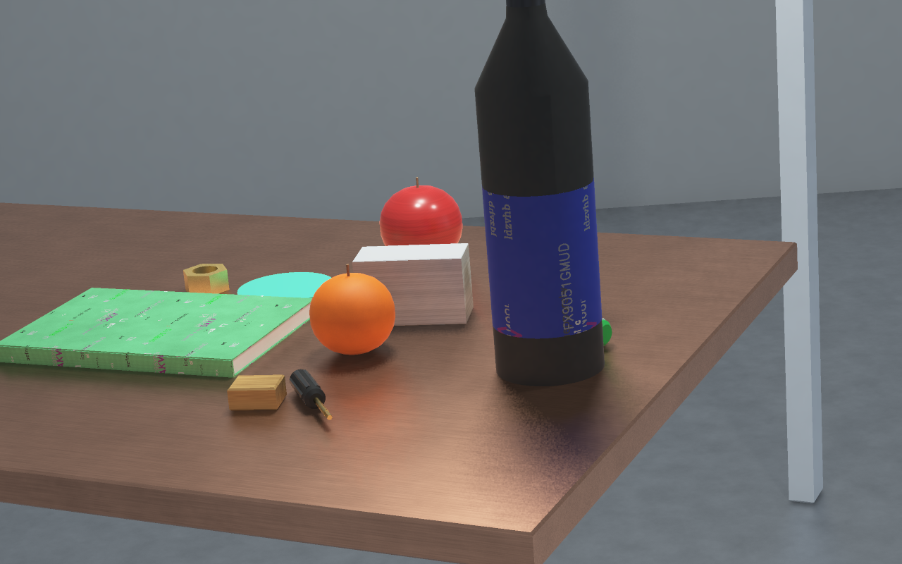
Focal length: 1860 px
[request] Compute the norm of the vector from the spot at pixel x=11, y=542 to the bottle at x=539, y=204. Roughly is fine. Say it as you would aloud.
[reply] Six feet.
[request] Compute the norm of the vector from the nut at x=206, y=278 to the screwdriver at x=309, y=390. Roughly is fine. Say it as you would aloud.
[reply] One foot.
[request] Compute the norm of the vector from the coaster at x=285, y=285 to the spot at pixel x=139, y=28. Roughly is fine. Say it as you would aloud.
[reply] Ten feet.
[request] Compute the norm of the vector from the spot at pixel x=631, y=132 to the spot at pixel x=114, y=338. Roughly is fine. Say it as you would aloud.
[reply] Ten feet.
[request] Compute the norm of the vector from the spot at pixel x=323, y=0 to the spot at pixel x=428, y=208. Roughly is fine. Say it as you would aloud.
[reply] Nine feet.
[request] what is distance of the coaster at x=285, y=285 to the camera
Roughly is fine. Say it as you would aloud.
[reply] Six feet.
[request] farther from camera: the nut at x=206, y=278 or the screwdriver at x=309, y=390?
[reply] The nut.
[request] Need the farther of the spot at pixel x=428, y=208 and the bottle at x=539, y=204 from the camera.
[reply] The spot at pixel x=428, y=208.
